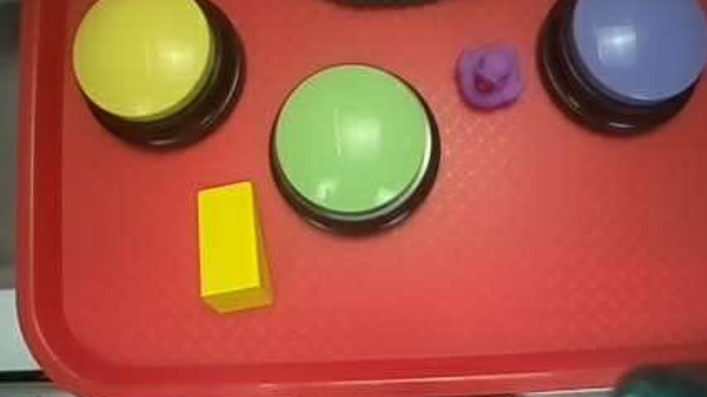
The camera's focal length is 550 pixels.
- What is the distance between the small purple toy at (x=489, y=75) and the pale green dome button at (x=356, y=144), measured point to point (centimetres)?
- I'd say 7.3 centimetres.
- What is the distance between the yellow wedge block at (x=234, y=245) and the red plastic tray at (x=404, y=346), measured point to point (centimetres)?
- I'd say 9.9 centimetres.
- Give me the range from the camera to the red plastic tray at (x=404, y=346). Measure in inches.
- About 11.0 inches.
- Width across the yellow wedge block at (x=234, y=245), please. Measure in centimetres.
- Around 3.2 centimetres, I'd say.
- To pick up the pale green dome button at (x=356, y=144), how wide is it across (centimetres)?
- About 8.1 centimetres, judging by the image.
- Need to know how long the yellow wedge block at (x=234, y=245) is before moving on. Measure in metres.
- 0.062 metres or so.
